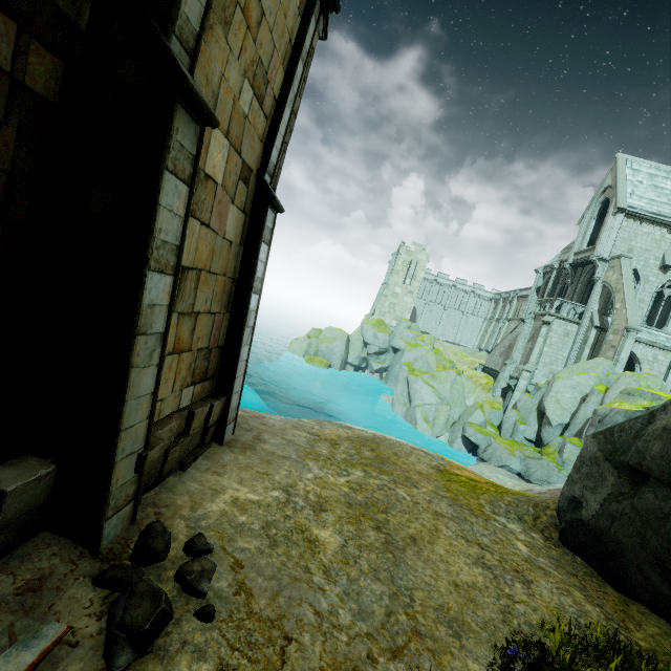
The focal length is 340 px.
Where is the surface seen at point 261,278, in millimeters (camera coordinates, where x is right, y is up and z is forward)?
(-1788, 1382, 8117)

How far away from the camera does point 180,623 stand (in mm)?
3768

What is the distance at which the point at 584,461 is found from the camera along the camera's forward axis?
28.0 ft

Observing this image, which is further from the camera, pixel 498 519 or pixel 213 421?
pixel 498 519

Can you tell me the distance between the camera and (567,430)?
22.4 meters

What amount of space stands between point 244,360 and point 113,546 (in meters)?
4.44

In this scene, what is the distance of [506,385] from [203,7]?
34.4 metres

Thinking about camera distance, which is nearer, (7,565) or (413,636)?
(7,565)

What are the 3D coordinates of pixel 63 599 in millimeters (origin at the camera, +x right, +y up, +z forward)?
(-2878, -2789, 3549)

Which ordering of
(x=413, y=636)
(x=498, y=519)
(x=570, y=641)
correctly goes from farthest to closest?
(x=498, y=519), (x=570, y=641), (x=413, y=636)

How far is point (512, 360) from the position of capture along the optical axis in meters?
32.0

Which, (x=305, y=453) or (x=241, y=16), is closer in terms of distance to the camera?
(x=241, y=16)

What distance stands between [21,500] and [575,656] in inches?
295

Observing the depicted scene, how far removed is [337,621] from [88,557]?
130 inches

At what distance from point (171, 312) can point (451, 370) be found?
31134 millimetres

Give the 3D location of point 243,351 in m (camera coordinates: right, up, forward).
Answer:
(-2.18, -0.39, 7.99)

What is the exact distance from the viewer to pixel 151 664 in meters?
3.34

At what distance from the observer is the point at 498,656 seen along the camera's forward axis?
15.8 ft

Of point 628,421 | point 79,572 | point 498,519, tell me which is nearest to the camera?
point 79,572

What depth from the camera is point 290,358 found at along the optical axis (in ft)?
163

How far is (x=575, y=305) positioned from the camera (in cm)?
2889

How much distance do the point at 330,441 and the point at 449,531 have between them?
14.7 ft

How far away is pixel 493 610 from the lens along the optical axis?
18.4 ft
